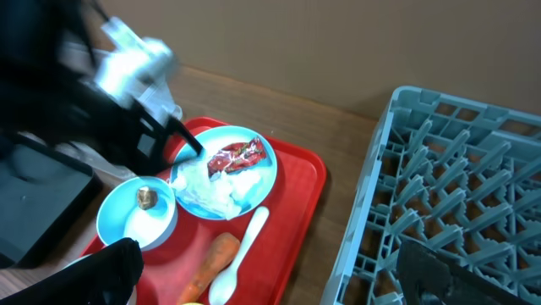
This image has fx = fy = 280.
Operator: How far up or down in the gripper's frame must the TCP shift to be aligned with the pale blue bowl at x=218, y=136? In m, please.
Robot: down: 0.120
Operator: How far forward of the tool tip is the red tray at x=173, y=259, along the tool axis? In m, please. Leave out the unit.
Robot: 0.235
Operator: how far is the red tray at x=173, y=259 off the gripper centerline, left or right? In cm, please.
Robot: left: 14.4
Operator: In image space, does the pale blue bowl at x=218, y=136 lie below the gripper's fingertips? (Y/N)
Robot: N
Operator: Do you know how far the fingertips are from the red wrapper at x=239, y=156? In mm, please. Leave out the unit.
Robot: 406
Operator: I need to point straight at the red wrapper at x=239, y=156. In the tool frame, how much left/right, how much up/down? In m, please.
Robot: left: 0.053, down: 0.142
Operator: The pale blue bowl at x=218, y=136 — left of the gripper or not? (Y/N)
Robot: Y
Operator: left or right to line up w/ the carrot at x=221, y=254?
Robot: left
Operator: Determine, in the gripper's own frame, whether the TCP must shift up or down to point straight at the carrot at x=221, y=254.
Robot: down
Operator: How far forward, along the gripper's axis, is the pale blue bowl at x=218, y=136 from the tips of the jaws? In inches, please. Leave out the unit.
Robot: 16.4
